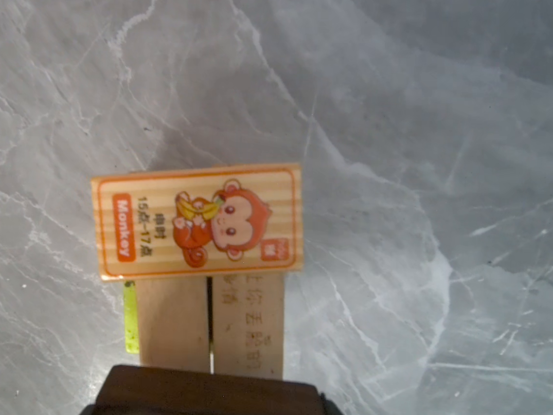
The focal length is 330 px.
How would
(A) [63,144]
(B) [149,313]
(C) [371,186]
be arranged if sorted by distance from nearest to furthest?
(B) [149,313] < (A) [63,144] < (C) [371,186]

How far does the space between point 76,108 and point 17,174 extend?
40 mm

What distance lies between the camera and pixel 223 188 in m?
0.092

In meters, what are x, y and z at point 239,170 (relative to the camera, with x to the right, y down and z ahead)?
(-0.011, -0.010, 0.093)

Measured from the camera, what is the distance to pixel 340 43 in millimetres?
158

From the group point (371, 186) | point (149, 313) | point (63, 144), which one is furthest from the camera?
point (371, 186)

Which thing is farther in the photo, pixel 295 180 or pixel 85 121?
pixel 85 121

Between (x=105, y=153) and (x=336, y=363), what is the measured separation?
14.5 centimetres

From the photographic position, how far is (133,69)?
14.0 centimetres

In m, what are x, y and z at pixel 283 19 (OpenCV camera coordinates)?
(0.001, -0.076, 0.152)

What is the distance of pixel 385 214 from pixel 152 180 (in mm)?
115

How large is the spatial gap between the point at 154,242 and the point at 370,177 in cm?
10.9

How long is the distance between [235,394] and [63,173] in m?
0.119

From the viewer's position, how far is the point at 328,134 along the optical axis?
159 millimetres

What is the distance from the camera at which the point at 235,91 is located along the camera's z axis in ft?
0.491

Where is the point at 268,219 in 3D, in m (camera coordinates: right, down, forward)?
(-0.003, 0.003, 0.095)

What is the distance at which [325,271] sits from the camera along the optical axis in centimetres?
16.2

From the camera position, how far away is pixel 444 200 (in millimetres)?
171

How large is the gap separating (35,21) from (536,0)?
21.7 cm

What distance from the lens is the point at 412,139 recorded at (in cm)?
16.6

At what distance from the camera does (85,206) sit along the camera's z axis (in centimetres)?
13.9

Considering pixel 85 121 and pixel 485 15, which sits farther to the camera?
pixel 485 15

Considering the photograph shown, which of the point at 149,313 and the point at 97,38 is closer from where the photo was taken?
the point at 149,313
